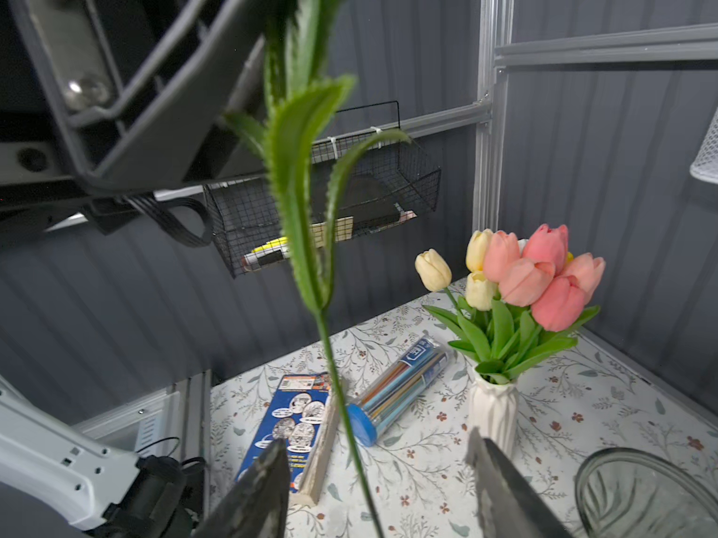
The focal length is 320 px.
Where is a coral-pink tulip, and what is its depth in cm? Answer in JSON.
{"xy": [526, 280], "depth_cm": 24.7}
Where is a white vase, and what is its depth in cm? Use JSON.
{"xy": [491, 400], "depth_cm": 37.1}
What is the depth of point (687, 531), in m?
0.226
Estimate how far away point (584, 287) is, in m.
0.262
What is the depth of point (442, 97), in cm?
63.4
